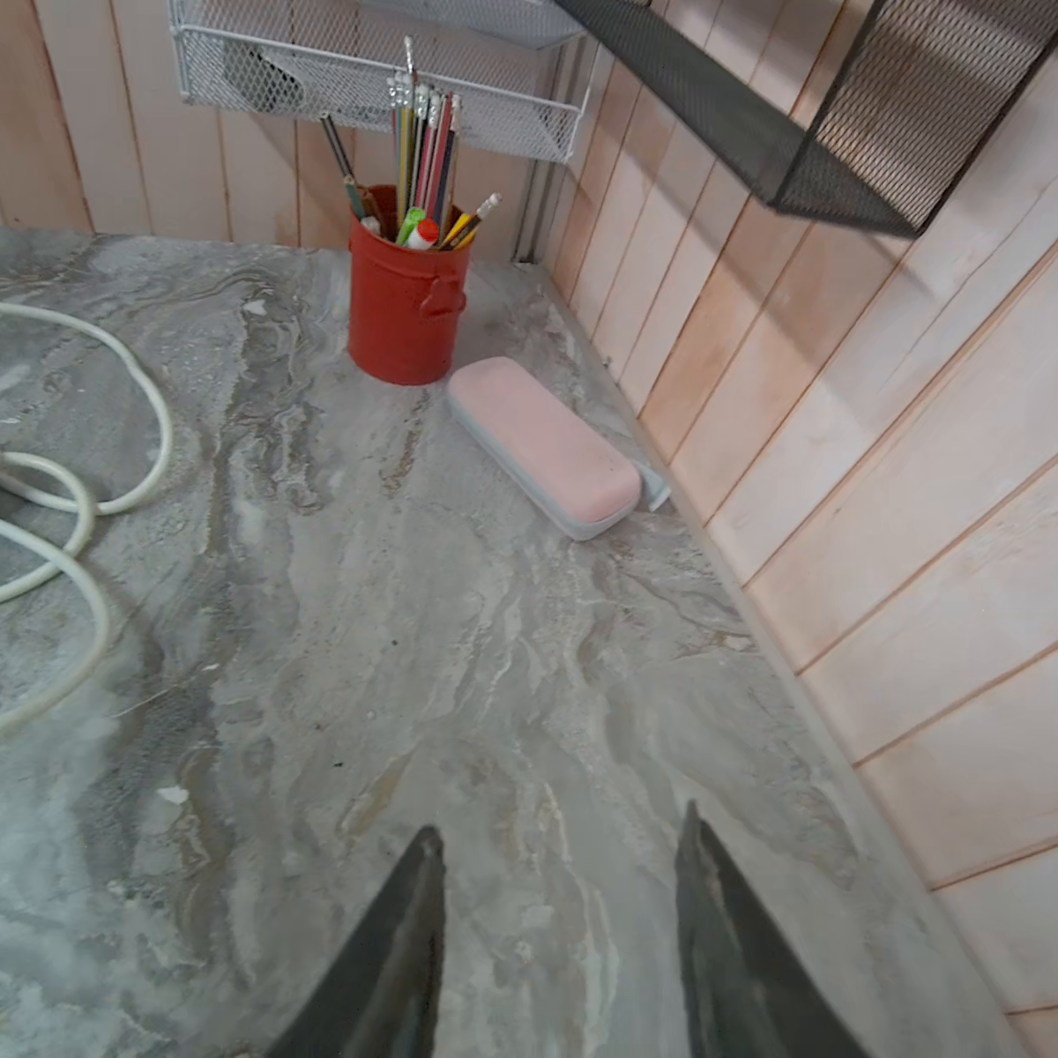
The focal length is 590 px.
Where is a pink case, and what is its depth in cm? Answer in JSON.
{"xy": [545, 449], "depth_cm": 45.0}
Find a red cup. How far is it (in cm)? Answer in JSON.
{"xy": [401, 303], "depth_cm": 45.5}
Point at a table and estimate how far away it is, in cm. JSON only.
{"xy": [443, 595], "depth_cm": 39.3}
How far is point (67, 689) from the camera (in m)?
0.296
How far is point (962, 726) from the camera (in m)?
0.359
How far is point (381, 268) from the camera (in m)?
0.438
